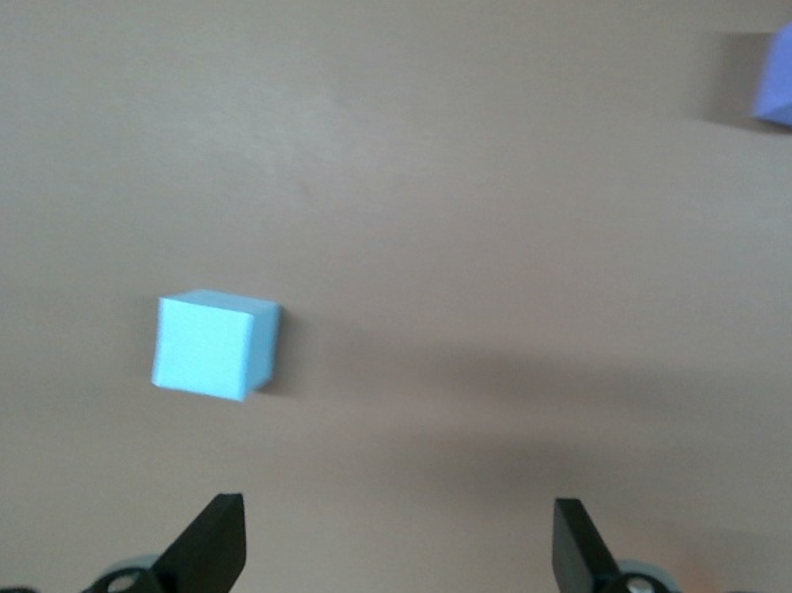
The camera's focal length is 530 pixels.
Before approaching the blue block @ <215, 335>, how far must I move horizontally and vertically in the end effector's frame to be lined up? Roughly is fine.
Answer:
Left by 132 millimeters; up by 27 millimeters.
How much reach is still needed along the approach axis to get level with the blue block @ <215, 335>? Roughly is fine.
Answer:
182 millimeters.
